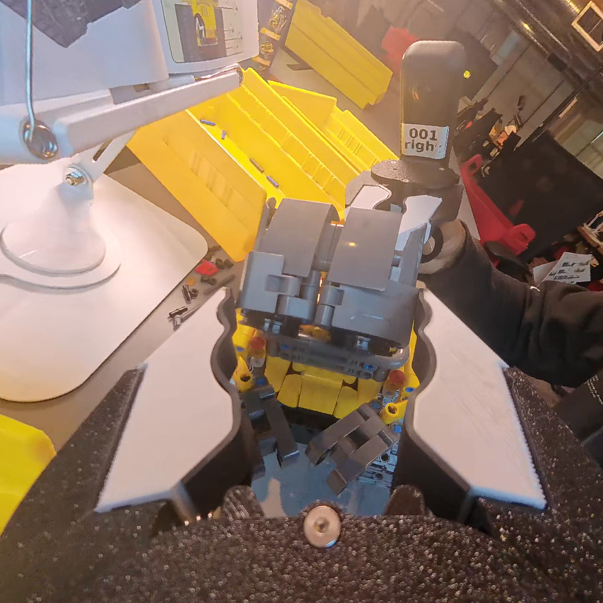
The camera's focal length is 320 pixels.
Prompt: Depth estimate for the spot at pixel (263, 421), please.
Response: 0.157m

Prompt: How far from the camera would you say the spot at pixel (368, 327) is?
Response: 0.126m

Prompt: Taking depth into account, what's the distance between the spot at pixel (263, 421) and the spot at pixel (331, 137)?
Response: 0.668m

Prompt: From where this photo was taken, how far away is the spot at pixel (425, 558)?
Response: 0.044m

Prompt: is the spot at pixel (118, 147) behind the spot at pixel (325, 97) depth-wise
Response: No

